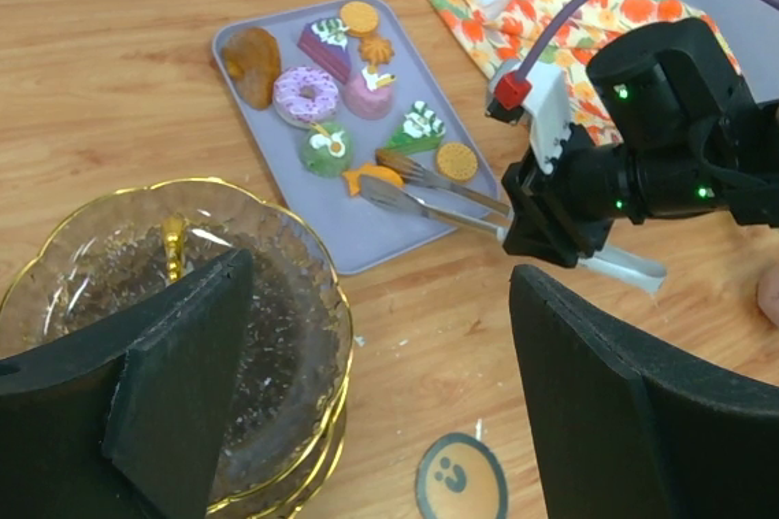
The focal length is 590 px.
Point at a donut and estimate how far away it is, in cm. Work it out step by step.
Pixel: (305, 97)
Opposite edges: (274, 97), (338, 97)
Size in the image = 338 - 274 = 64 px
Actual size: about 6.5 cm
Depth = focal length * actual size / size in the image = 590 * 6.5 / 64 = 59.9 cm
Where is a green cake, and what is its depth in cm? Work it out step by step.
Pixel: (418, 134)
Opposite edges: (406, 153), (434, 112)
Size in the image = sqrt((434 - 406)^2 + (153 - 112)^2) = 50 px
Actual size: about 5.3 cm
Depth = focal length * actual size / size in the image = 590 * 5.3 / 50 = 62.5 cm
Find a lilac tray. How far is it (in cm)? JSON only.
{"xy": [370, 234], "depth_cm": 58.8}
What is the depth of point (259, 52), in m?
0.630
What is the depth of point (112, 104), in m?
0.579
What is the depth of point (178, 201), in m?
0.298
